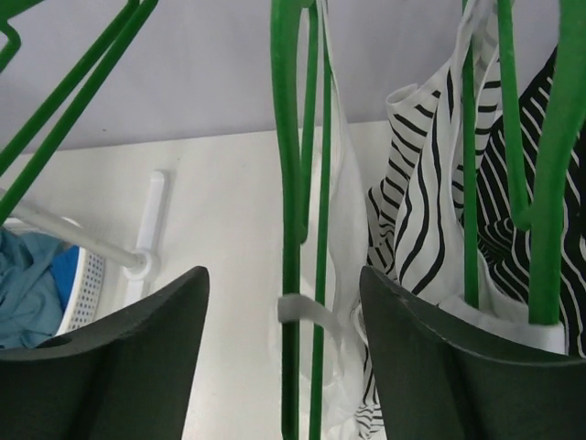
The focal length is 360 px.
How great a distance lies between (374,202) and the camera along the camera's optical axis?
44.5cm

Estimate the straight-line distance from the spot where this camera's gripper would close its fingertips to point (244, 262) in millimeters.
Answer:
465

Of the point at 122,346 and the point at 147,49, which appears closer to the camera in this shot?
the point at 122,346

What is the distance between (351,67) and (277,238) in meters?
0.30

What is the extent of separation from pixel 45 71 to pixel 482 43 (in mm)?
652

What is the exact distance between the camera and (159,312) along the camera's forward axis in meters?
0.09

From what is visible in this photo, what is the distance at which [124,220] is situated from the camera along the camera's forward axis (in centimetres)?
68.2

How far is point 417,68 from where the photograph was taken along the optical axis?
1.821 ft

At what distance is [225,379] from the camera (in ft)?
1.77

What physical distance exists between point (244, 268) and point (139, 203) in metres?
0.26

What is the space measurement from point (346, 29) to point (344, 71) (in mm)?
76

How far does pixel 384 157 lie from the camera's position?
24.82 inches

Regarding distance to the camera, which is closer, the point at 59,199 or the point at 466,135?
the point at 466,135

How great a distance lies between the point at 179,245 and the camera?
0.64 metres

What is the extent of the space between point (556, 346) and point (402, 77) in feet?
1.77

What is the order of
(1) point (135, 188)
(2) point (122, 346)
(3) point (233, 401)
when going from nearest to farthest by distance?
1. (2) point (122, 346)
2. (3) point (233, 401)
3. (1) point (135, 188)

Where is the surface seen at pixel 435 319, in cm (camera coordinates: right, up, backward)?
(3.6, -2.4, -9.0)

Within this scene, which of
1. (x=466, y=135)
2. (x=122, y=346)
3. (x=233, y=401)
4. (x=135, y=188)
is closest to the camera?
(x=122, y=346)

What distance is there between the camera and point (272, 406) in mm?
513

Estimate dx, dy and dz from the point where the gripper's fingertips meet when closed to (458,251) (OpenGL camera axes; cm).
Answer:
(10.0, 0.4, -5.9)

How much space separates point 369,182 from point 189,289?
53.3 cm

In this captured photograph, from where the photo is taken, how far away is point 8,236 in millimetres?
641

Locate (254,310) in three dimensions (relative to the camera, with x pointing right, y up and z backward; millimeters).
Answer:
(-62, -139, -571)

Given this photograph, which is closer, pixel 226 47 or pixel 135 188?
pixel 226 47

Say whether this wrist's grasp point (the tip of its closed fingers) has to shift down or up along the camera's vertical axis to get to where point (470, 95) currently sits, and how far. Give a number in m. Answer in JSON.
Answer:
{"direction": "up", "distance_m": 0.100}

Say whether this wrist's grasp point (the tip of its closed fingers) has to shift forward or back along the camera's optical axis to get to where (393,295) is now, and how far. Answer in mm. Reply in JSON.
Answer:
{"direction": "back", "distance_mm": 41}

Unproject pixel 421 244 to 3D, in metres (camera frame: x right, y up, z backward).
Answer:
(0.086, -0.014, -0.239)
